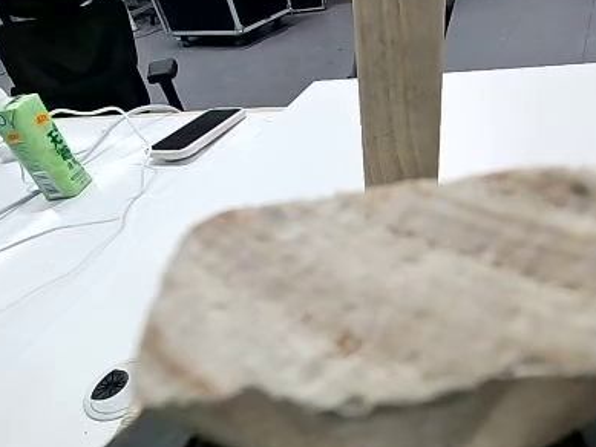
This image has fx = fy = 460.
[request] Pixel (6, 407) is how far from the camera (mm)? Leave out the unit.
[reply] 385
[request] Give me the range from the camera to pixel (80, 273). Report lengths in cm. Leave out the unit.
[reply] 53.0
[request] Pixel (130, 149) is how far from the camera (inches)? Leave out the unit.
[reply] 31.6
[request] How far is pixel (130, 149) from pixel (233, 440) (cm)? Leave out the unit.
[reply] 79.3
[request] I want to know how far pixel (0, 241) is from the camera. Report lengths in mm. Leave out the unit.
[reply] 649
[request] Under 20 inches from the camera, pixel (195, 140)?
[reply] no
